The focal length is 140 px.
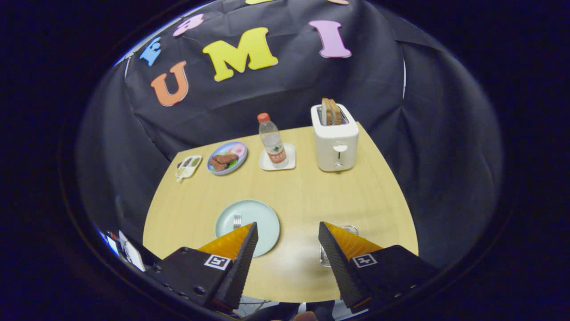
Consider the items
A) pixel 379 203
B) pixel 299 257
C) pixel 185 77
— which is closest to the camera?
pixel 299 257

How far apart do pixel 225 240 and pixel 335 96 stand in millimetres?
771

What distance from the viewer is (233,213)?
0.396 m

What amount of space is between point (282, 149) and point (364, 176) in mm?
286

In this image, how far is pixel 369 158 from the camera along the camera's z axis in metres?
0.463

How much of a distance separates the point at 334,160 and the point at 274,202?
229 millimetres

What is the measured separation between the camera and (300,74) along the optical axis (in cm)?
55.2

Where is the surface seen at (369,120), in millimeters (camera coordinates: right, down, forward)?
(473, -287, 711)

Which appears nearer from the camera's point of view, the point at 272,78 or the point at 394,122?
the point at 272,78

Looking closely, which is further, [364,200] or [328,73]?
[328,73]

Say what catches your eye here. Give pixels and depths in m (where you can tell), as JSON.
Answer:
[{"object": "wire cutlery holder", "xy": [351, 229]}, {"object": "toaster", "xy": [334, 137], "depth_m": 0.350}, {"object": "pale green plate", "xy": [263, 214], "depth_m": 0.385}, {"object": "fork", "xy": [237, 220], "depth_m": 0.378}, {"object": "bottle", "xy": [273, 140], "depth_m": 0.413}]

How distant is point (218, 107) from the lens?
0.657 meters

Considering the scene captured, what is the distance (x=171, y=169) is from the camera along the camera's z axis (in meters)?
0.642

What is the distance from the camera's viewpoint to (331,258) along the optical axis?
90mm

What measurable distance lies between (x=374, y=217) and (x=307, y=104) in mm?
643

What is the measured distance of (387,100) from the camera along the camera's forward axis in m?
0.596

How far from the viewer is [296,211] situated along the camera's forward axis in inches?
15.02

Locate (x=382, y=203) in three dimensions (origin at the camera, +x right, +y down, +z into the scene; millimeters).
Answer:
(271, 135, 335)
